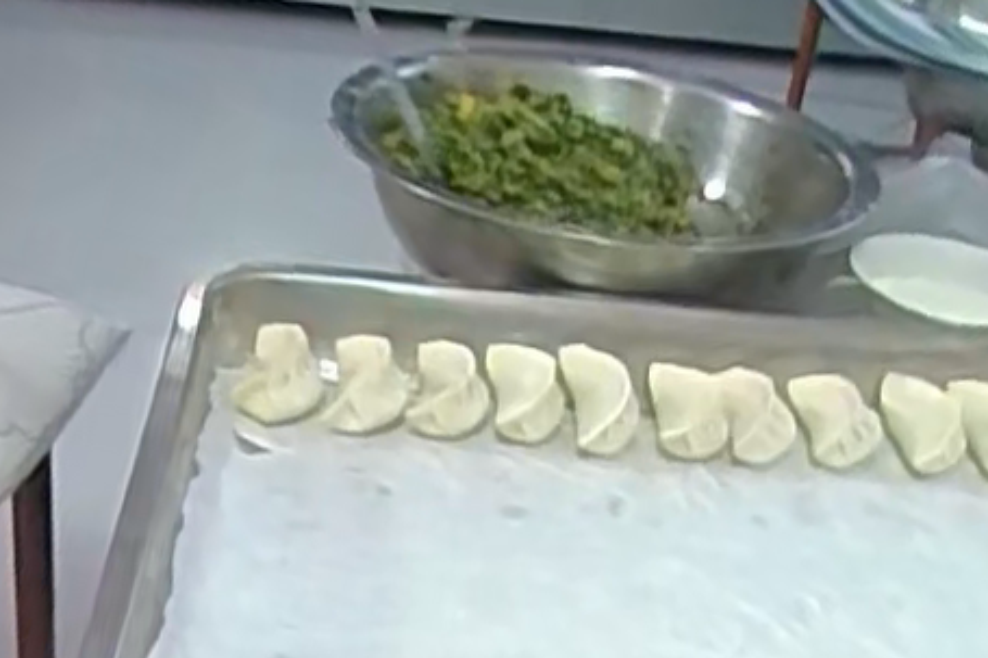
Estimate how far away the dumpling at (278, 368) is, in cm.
58.3
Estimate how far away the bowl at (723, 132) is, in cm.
72.3
